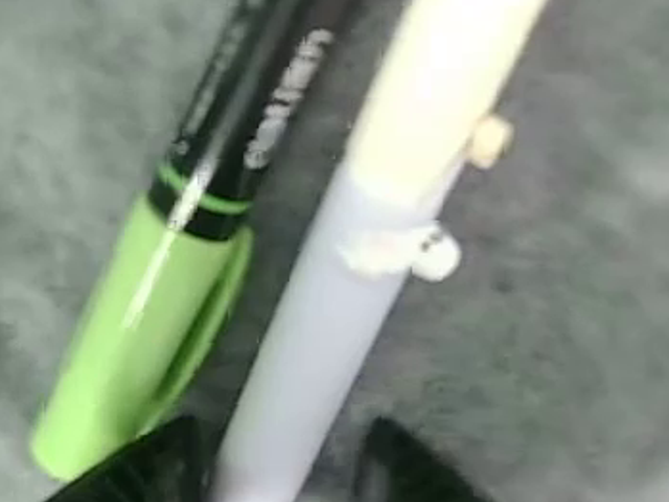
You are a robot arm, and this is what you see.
What is the depth value of the point at (374, 328)? Roughly is fine. Tell me briefly. Answer: Approximately 10 cm.
Find the distance between the point at (288, 194) and the camera. Roughly is fine. Tell me briefly. Answer: Roughly 10 cm.
Check: the point at (510, 144) nearer than 5 cm to camera? Answer: No.
What distance separates the point at (553, 117) from the camera? Roughly is fine. Answer in a sentence. Answer: The depth is 10 cm.
What's the range from the camera to the point at (112, 478)? Roughly is fine. Tell me briefly. Answer: Roughly 10 cm.
What depth does the camera see the point at (204, 340) at? Roughly is fine. Answer in a sentence. Answer: It's about 11 cm away.
How much is the distance from the point at (553, 117) to the point at (204, 340)? Roughly is fine. Tell me briefly. Answer: Approximately 5 cm.
